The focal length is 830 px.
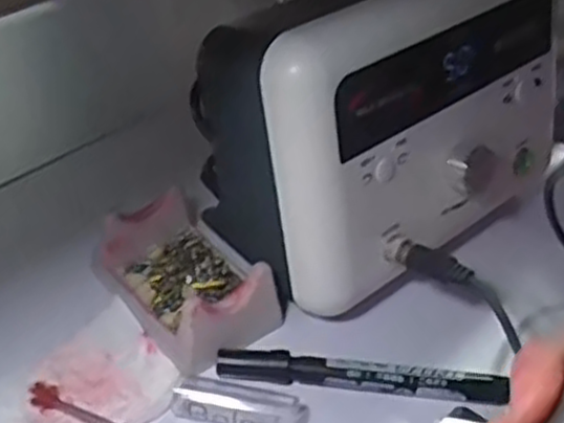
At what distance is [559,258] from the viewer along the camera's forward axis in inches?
19.07

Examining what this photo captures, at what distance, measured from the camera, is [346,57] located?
39.9cm

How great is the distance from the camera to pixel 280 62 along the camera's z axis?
0.380 m

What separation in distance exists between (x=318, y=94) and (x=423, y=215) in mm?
110

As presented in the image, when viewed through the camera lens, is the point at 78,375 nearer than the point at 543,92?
Yes

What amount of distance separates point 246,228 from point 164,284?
0.053 meters

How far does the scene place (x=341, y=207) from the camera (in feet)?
1.344

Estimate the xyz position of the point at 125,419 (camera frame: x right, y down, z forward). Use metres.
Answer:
(-0.073, 0.097, 0.391)

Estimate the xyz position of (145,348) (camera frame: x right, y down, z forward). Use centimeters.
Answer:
(-6.8, 6.9, 41.9)

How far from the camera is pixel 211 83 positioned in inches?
16.64

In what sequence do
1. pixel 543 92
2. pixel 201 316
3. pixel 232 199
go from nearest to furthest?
1. pixel 201 316
2. pixel 232 199
3. pixel 543 92

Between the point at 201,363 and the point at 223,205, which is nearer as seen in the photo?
the point at 201,363

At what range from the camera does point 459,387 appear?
40.8 centimetres

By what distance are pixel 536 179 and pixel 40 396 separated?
0.330 meters

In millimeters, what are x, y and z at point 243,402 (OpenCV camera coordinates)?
(-18, 92, 398)

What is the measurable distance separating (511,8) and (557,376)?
0.295 meters

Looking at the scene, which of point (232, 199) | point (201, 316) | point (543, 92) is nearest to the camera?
point (201, 316)

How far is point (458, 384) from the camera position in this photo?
0.408 m

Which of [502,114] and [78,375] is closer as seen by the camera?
[78,375]

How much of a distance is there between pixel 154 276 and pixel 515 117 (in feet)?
0.751

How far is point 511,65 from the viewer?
483mm

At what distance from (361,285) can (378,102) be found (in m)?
0.097

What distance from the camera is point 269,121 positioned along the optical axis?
389 mm
